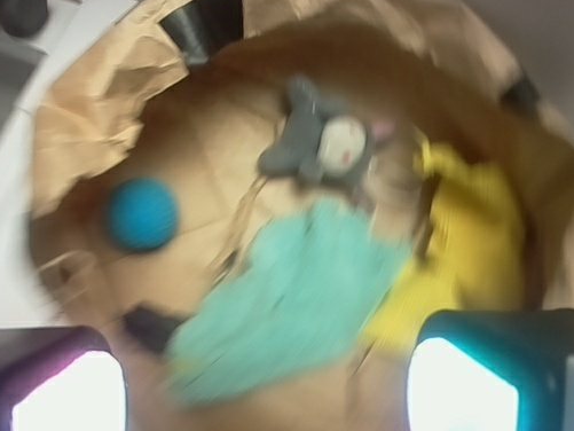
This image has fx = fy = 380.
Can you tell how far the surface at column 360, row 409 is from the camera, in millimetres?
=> I'd say 234 mm.
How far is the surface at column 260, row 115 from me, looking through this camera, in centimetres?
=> 25.9 cm from the camera.
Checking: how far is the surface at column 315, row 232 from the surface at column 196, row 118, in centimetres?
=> About 11.1 cm apart.
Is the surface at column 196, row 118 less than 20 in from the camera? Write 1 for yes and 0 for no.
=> 1
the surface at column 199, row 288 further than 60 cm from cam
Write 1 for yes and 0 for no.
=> 0
